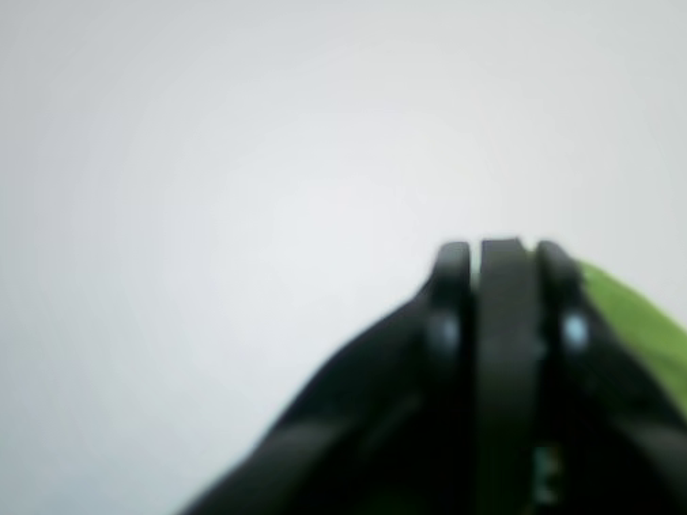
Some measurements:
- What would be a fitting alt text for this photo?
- A blurry dark gripper in front of a plain pale background, with something bright green at the right edge.
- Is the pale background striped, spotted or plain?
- plain
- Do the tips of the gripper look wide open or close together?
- close together
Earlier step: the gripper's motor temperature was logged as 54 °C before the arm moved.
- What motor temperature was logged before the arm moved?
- 54 °C
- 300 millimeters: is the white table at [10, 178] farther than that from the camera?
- no
